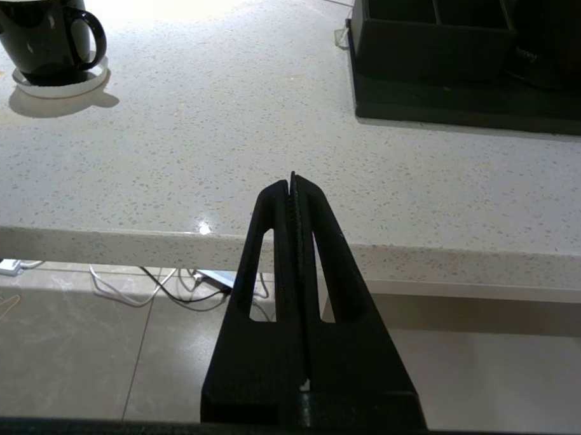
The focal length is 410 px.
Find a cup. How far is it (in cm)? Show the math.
Location: (39, 14)
Edge pixels: (4, 47), (85, 6)
Apparent size = √((85 - 4)² + (47 - 6)²) = 91 px
Actual size ≈ 8.7 cm
Distance = focal length × actual size / apparent size = 410 × 8.7 / 91 = 39.2 cm
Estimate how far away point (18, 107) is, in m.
0.382
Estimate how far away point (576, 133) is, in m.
0.392
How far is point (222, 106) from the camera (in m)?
0.384
